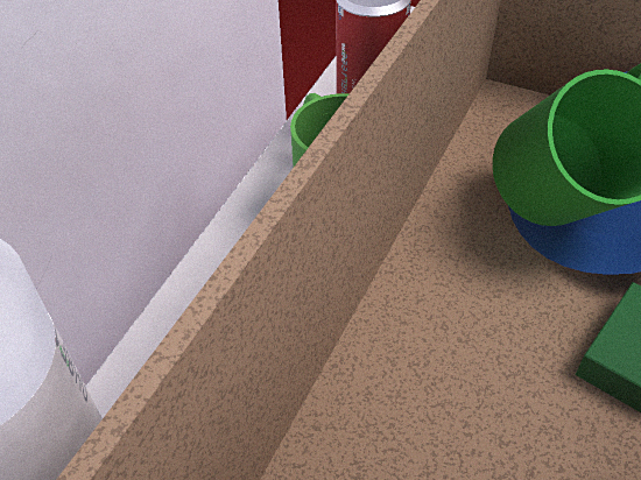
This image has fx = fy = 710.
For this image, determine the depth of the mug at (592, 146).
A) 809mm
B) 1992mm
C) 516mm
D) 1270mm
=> C) 516mm
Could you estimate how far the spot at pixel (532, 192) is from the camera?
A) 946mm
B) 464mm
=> B) 464mm
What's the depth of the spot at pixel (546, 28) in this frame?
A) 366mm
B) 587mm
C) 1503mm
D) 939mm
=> B) 587mm
